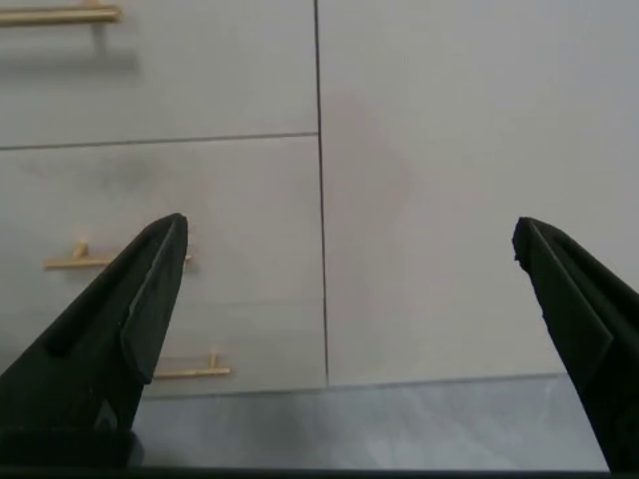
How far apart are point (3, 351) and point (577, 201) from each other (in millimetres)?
778

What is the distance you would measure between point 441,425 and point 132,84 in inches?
27.37

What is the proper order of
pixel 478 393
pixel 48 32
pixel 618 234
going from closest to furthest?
pixel 48 32
pixel 618 234
pixel 478 393

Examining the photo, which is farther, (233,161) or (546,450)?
(546,450)

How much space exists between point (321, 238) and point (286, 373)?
11.87 inches

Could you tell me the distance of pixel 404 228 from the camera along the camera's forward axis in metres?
0.500

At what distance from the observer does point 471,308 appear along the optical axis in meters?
0.619

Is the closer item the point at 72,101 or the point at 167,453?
the point at 72,101

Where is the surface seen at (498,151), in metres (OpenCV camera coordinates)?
(0.178, -0.088, 0.431)

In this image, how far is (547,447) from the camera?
0.716 metres

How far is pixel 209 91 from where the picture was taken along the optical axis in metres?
0.365

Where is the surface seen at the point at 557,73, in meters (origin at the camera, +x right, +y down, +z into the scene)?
(0.207, -0.145, 0.375)

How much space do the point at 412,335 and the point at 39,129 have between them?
0.529 meters

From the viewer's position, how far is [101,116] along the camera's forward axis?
37.1cm

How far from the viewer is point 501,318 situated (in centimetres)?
63.8

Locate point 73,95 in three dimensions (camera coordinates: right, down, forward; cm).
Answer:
(-20.2, -11.9, 35.6)

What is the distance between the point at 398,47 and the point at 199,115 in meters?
0.178

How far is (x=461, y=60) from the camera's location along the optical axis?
1.191 ft

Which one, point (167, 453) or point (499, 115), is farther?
point (167, 453)

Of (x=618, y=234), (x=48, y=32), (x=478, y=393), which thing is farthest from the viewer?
(x=478, y=393)

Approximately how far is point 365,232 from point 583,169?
0.239 m

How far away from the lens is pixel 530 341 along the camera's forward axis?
672mm

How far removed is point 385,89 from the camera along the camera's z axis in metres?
0.377
